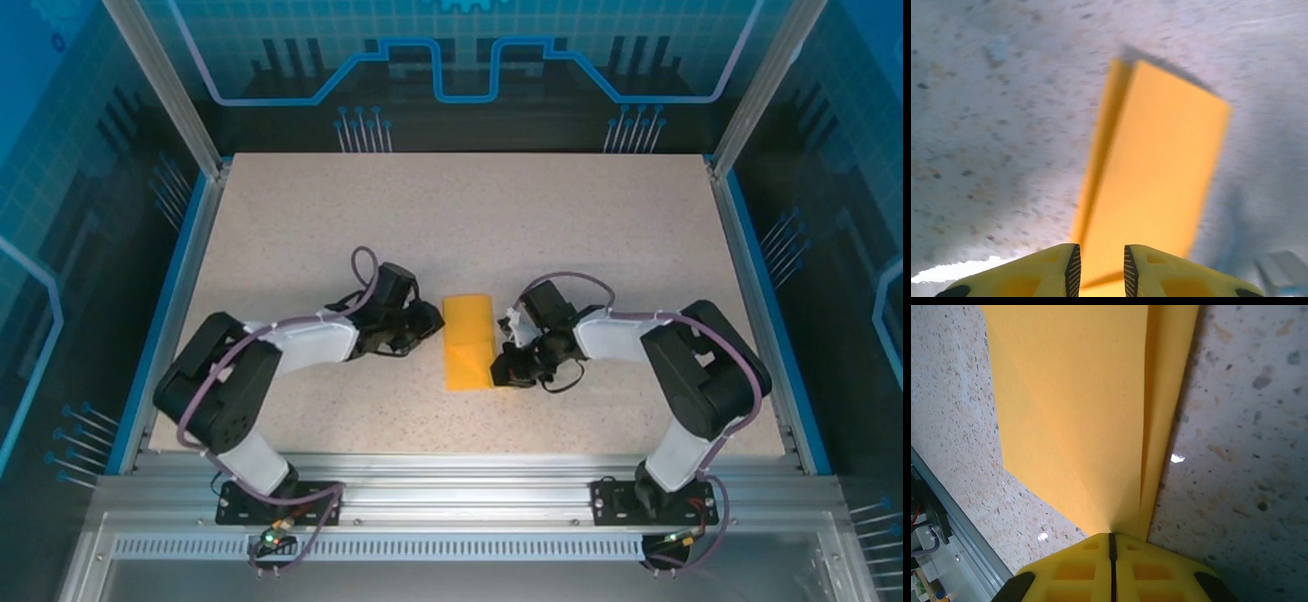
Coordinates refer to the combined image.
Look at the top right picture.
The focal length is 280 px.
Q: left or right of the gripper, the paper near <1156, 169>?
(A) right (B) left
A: (A) right
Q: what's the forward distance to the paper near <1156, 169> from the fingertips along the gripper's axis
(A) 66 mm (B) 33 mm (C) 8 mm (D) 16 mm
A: (A) 66 mm
